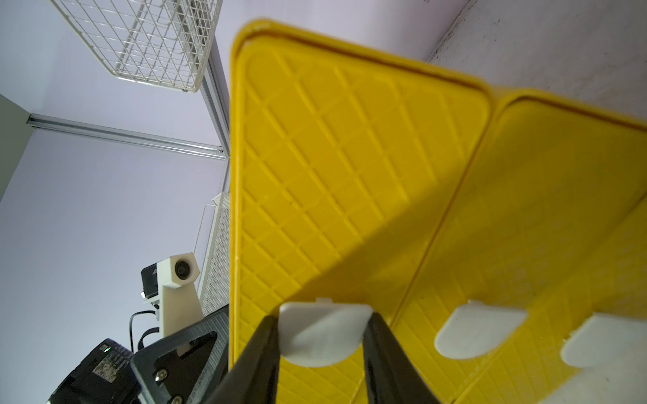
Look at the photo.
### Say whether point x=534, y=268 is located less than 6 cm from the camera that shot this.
No.

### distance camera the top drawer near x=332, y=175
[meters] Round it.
0.06 m.

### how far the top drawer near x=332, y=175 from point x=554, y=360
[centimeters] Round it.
17 cm.

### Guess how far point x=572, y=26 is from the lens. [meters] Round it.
0.18 m.

